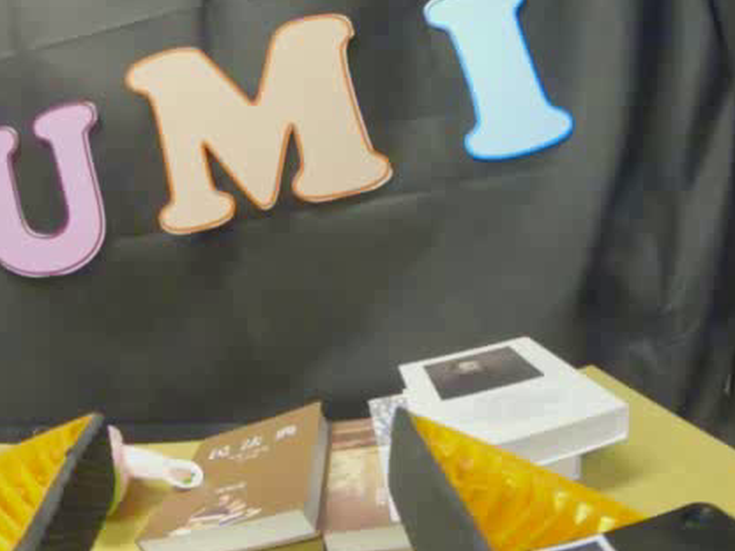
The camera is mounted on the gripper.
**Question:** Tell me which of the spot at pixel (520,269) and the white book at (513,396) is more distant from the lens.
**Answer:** spot at pixel (520,269)

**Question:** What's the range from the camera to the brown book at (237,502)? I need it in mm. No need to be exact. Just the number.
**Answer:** 486

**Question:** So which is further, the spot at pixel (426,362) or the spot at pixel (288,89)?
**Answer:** spot at pixel (288,89)

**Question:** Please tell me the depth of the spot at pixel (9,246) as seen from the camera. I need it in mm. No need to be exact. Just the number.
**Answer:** 916

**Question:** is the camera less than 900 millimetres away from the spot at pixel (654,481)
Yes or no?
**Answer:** yes

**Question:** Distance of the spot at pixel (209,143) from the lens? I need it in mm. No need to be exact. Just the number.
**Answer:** 881

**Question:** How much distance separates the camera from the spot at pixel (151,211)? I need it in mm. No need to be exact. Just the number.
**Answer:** 902

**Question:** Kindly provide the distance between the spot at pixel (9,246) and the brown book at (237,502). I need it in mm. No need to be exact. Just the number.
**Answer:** 748

